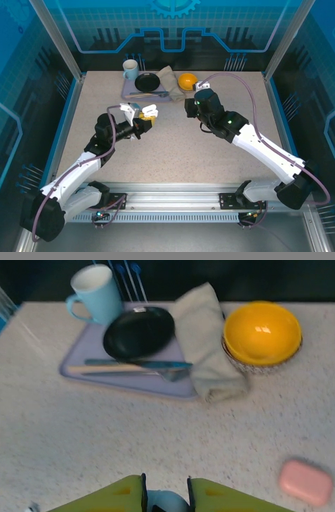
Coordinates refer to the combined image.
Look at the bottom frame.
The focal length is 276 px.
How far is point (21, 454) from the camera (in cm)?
47.4
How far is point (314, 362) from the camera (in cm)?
44.8
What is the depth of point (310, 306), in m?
0.518
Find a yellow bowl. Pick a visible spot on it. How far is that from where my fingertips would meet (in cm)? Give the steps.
Where the fingertips would meet: pixel (168, 491), depth ≈ 9.3 cm
Yellow bowl: pixel (262, 334), depth ≈ 44.2 cm
Forward = object depth - fingertip depth = 44.2 - 9.3 = 34.9 cm
Right of the fingertips ≈ 15.6 cm
Down from the fingertips ≈ -12.4 cm
Straight-line distance = √(forward² + right² + down²) = √(34.9² + 15.6² + (-12.4)²) = 40.2 cm
